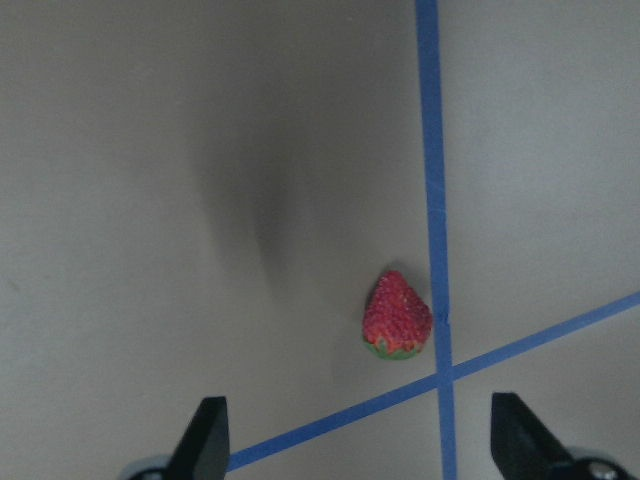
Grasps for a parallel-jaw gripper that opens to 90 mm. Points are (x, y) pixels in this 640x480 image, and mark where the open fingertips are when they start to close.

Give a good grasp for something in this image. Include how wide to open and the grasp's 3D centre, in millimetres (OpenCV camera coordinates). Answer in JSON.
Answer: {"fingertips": [[346, 262], [426, 357]], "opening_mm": 76, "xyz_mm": [33, 35, 224]}

